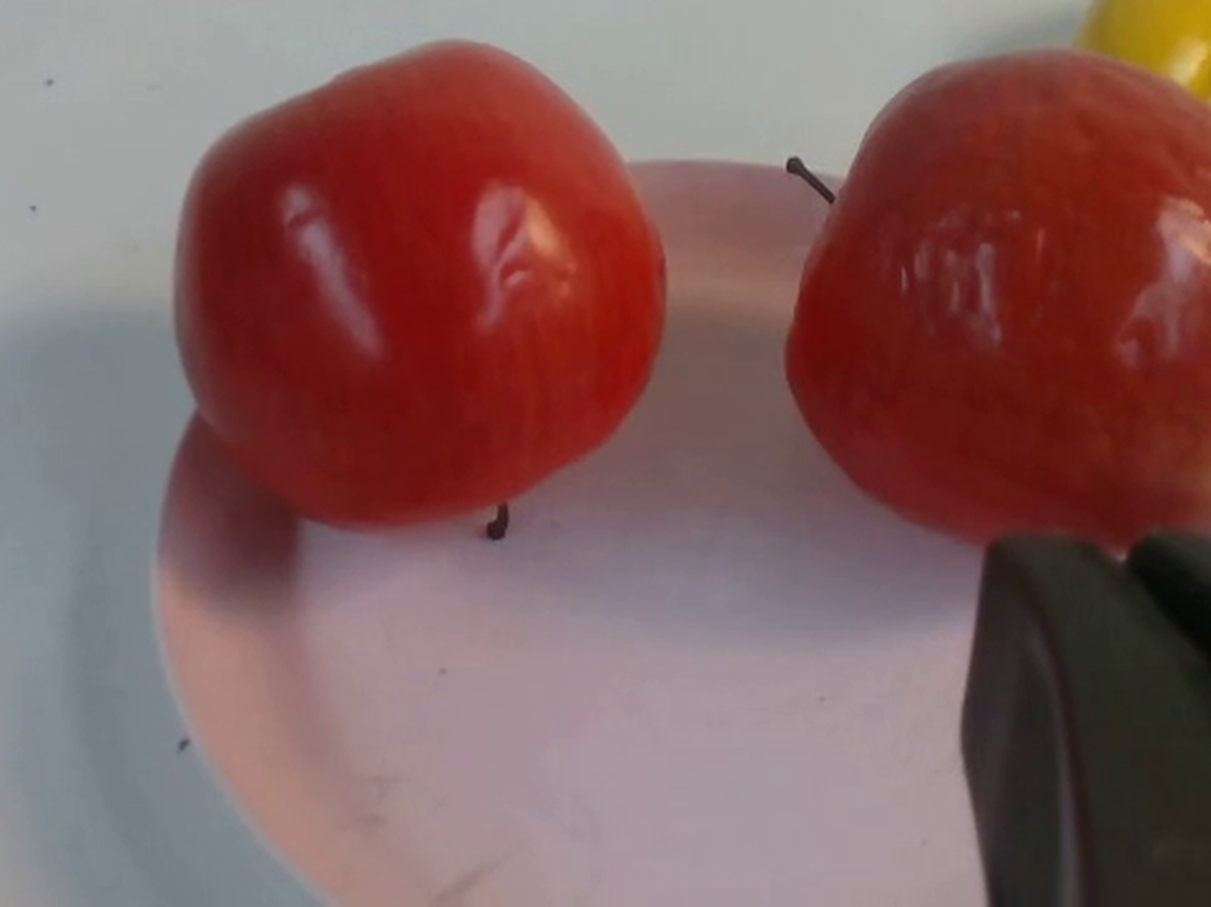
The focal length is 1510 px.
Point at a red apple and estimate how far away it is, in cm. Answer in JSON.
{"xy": [1056, 297], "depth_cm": 19.6}
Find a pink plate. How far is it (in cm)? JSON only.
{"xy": [682, 694], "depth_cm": 24.6}
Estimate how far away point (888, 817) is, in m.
0.230
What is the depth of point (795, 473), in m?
0.277
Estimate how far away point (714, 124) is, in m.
0.357
